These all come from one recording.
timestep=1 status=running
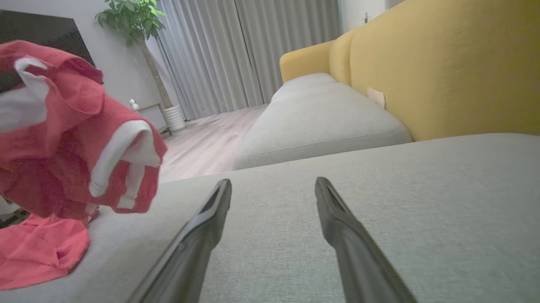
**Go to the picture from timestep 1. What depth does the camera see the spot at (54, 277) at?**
27.8cm.

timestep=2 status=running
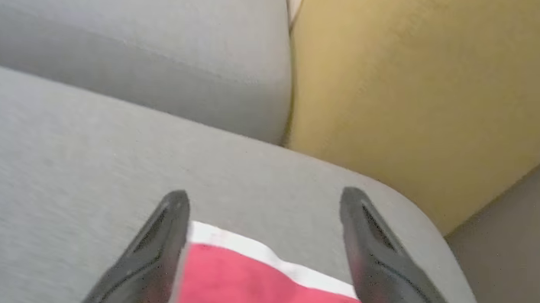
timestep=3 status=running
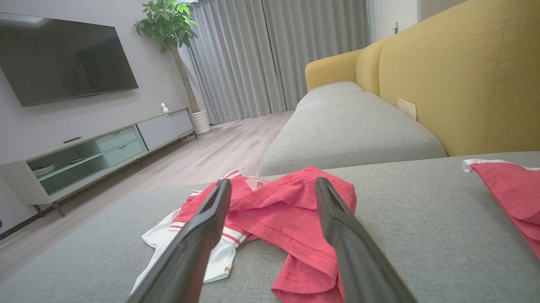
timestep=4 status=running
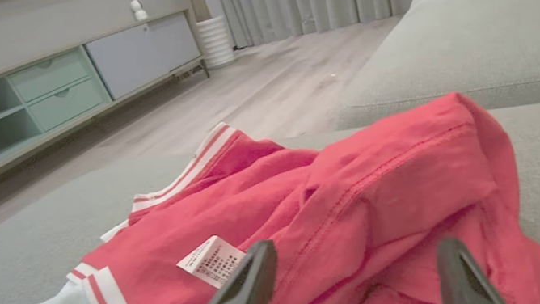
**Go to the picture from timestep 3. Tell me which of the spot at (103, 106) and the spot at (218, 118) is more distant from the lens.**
The spot at (218, 118).

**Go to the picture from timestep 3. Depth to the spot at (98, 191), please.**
195.8cm.

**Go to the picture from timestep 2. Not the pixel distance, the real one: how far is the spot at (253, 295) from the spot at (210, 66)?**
36.5cm.

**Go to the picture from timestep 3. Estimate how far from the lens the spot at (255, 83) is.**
377.7cm.

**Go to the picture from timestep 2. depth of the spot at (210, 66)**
49.6cm.

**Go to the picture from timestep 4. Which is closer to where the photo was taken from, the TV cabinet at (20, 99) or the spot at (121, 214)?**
The spot at (121, 214).

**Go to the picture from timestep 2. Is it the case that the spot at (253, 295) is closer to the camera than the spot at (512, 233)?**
Yes.

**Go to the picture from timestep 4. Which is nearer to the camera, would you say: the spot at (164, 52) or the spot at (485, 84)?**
The spot at (485, 84).

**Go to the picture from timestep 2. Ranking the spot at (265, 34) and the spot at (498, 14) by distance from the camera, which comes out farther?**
The spot at (265, 34).

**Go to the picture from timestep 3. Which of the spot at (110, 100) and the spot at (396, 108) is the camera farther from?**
The spot at (110, 100).

